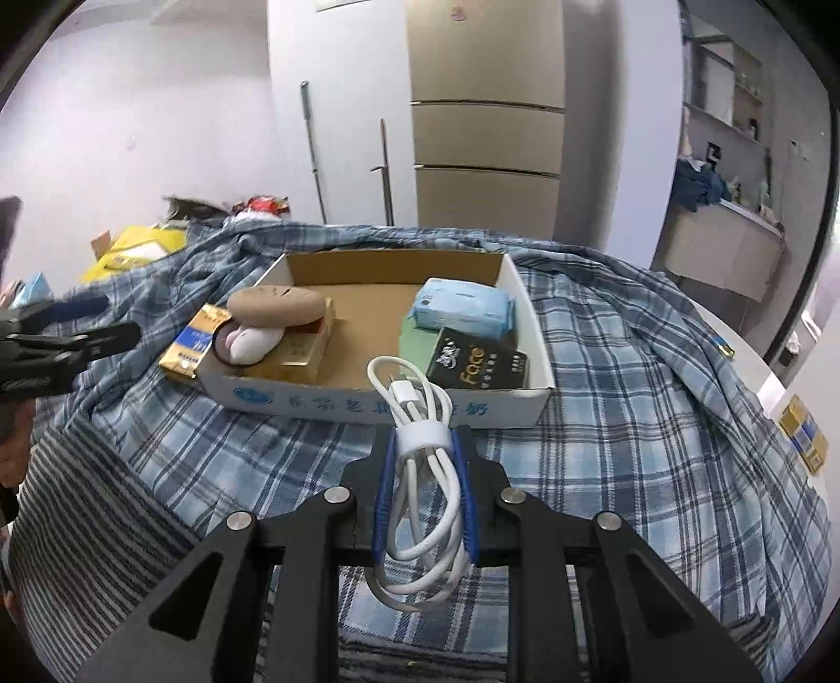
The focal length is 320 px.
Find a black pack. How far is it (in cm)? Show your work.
Location: (478, 363)
Endpoints: (432, 354), (524, 379)
Size in pixels = sqrt((524 - 432)**2 + (379 - 354)**2) = 95 px
Real size ~ 6.3 cm
Depth = focal length * real size / size in pixels = 320 * 6.3 / 95 = 21.2 cm
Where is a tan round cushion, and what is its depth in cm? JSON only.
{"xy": [276, 306], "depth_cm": 21.3}
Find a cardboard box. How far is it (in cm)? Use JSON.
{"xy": [536, 337], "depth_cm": 21.5}
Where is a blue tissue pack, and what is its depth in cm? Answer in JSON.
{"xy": [462, 310], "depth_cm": 25.8}
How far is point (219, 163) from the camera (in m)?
2.247
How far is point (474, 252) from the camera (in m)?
0.315
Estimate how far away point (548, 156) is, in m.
0.906
